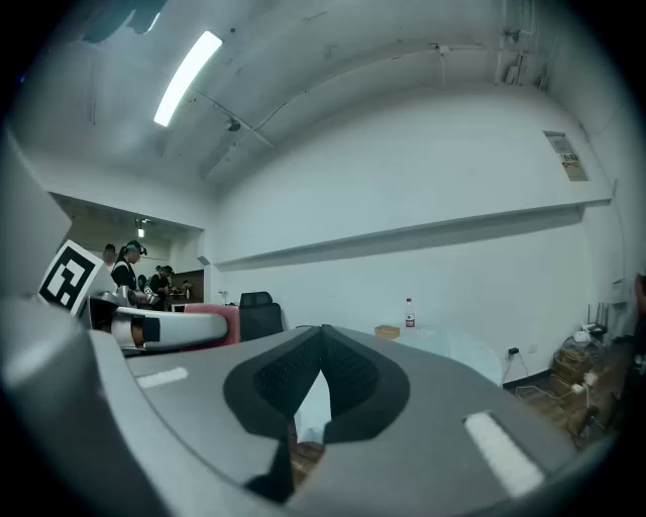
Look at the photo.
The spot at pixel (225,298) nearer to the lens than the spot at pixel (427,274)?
no
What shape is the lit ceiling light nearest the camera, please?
It is a long, narrow strip that looks slightly curved in this view.
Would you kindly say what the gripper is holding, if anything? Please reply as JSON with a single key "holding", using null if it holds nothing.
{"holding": null}
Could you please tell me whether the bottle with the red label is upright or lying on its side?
The bottle is standing upright.
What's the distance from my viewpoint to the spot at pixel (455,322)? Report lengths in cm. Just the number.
94
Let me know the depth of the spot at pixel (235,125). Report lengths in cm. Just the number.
153
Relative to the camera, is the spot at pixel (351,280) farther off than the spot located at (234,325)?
yes
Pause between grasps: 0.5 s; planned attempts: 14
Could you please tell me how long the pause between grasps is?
The pause between grasps is 0.5 s.
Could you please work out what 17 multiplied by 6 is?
17 multiplied by 6 is 102.
